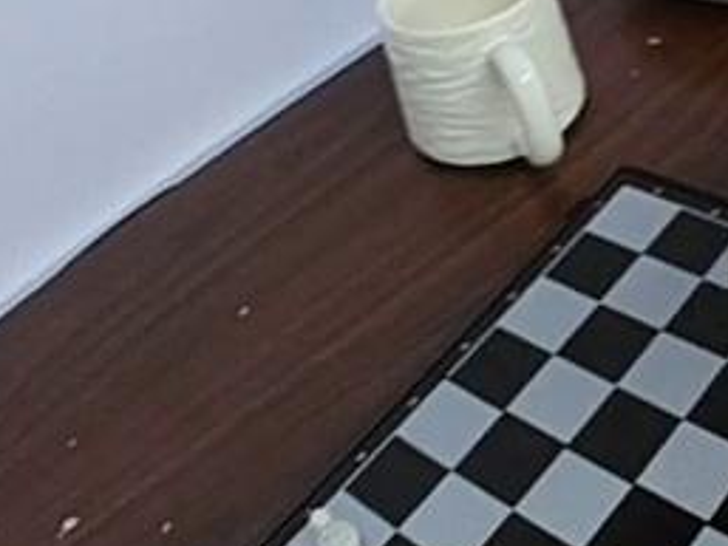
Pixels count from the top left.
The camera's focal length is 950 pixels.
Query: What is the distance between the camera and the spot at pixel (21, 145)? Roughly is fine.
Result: 0.55 m.
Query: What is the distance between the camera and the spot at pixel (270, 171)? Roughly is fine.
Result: 0.56 m.
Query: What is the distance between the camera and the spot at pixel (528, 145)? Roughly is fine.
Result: 0.45 m.
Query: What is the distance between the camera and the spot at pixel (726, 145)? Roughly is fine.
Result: 0.45 m.
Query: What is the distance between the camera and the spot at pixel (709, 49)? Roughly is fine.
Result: 0.51 m.
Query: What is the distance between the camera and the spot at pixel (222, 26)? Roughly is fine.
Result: 0.59 m.
